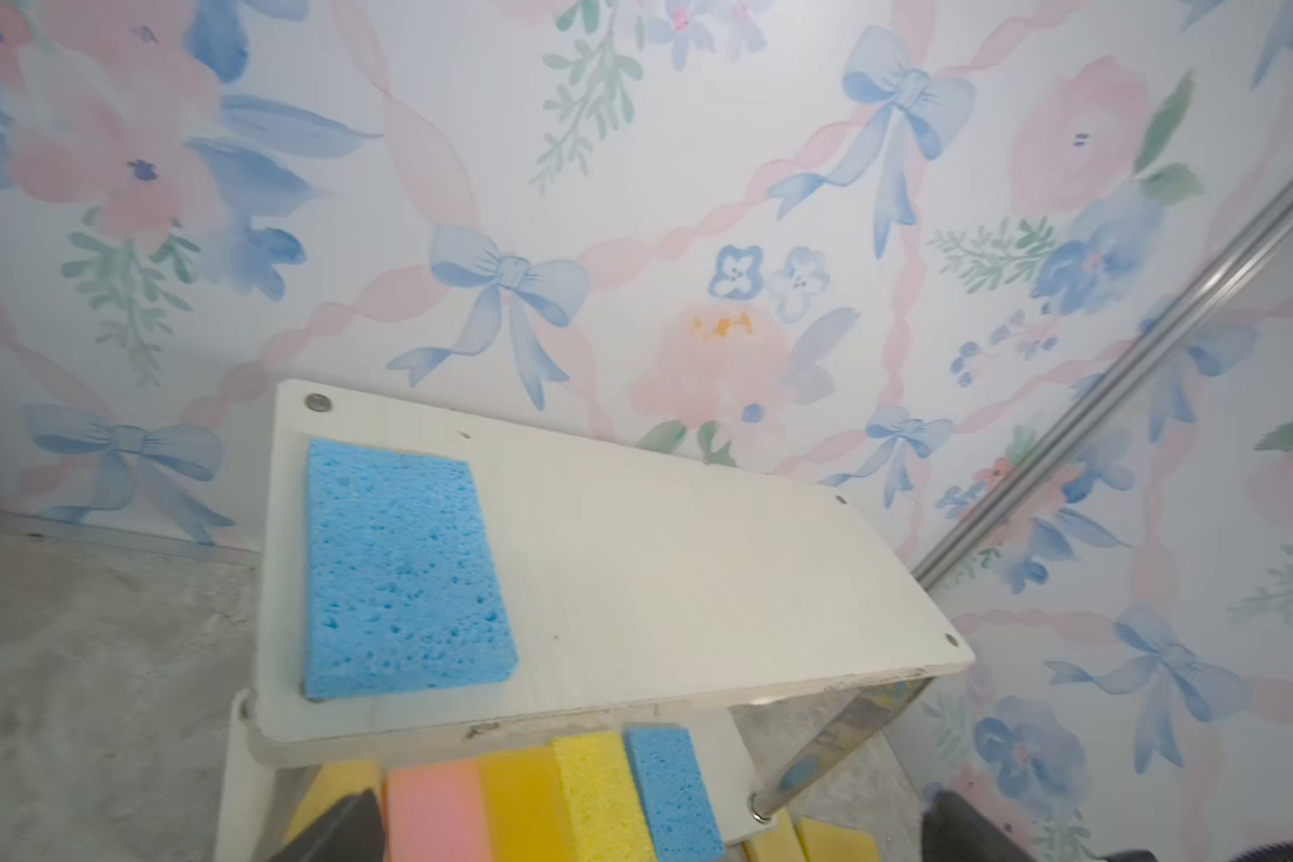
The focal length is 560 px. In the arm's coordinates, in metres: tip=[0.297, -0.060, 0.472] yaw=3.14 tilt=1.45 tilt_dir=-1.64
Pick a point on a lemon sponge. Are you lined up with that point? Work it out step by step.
Lemon sponge: pixel (531, 834)
Spot straight below the gripper: below the picture
Offset right in the picture ≈ 0.088 m
Offset up in the picture ≈ 0.185 m
Picture right, in the arm's axes = (cos(yaw), sin(yaw)) = (cos(3.14), sin(3.14)) = (-1.000, 0.002)
Picture up, in the arm's axes = (-sin(yaw), cos(yaw)) = (-0.002, -1.000)
Move = offset right * picture right + offset up * picture up = 0.088 * (-1.000, 0.002) + 0.185 * (-0.002, -1.000) = (-0.088, -0.185) m
Target = tip + move = (0.297, -0.060) + (-0.088, -0.185) = (0.209, -0.245) m
Distance to move = sqrt((-0.088)^2 + (-0.185)^2) = 0.205 m
Lined up (within 0.02 m)? 0.205 >= 0.02, so no
